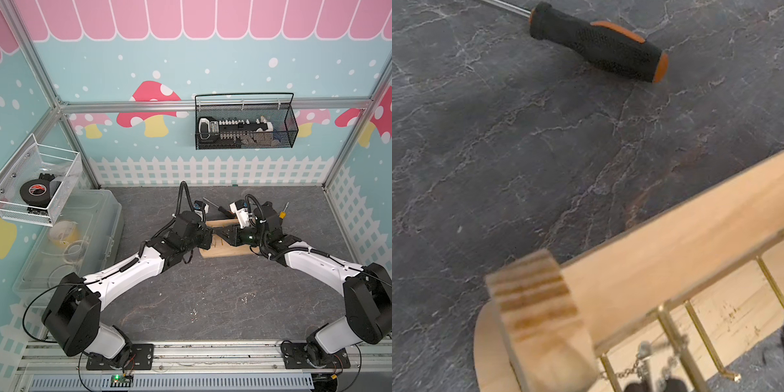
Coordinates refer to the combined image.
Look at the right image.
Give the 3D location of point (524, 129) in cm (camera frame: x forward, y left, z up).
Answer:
(31.8, 3.9, 4.2)

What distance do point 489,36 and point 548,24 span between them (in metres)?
0.045

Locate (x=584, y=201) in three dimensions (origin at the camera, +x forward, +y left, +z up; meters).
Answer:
(0.304, 0.000, -0.002)

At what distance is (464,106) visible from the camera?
0.319 meters

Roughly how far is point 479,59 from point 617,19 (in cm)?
10.9

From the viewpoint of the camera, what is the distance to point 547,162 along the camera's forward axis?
311mm

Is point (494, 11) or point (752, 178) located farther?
point (494, 11)

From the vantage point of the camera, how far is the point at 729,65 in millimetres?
359

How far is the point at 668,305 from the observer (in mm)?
96

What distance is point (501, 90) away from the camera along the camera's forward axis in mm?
327

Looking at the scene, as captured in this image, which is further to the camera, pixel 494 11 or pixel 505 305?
pixel 494 11

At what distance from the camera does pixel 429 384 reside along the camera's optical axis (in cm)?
25.9

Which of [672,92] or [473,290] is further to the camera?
[672,92]

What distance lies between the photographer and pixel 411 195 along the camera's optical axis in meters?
0.294

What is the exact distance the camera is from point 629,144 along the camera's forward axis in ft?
1.059

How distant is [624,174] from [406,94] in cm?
14.6
